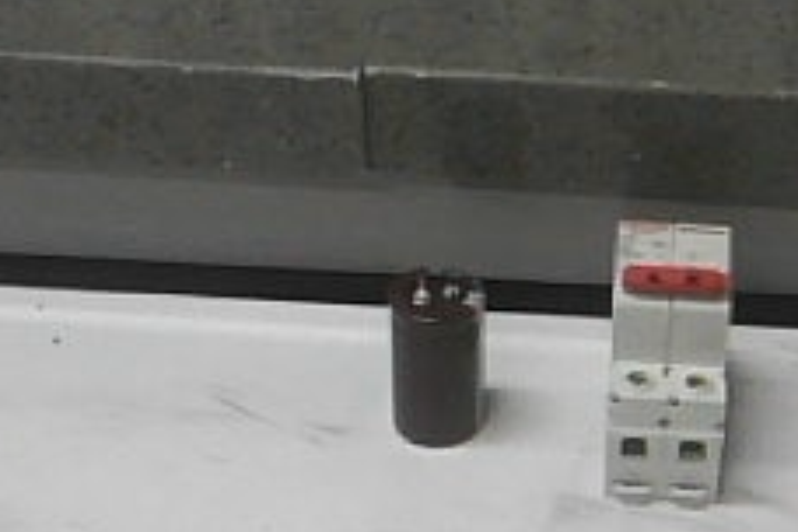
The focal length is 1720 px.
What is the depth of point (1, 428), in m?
0.557
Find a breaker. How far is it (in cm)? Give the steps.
Location: (673, 267)
Opposite edges: (663, 497), (676, 224)
Size in the image = √((676 − 663)² + (497 − 224)²) = 273 px
True size ≈ 8.4 cm
Depth = focal length × true size / size in the image = 1720 × 8.4 / 273 = 52.9 cm
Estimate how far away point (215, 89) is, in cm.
56.3
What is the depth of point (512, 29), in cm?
58.8
